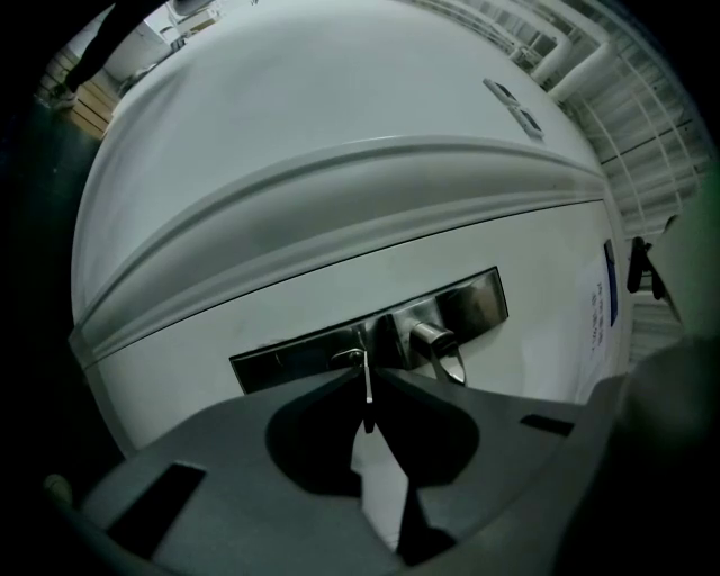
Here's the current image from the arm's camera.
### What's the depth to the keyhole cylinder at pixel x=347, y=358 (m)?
0.151 meters, roughly.

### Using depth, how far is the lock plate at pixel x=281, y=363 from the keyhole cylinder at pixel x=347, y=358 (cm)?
Just about 6.4 centimeters.

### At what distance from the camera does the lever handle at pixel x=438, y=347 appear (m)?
It's 0.118 meters away.

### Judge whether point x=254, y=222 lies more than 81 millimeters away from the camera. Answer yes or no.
Yes.

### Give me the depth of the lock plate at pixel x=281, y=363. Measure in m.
I'd say 0.147 meters.

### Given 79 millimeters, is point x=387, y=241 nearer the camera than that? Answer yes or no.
No.

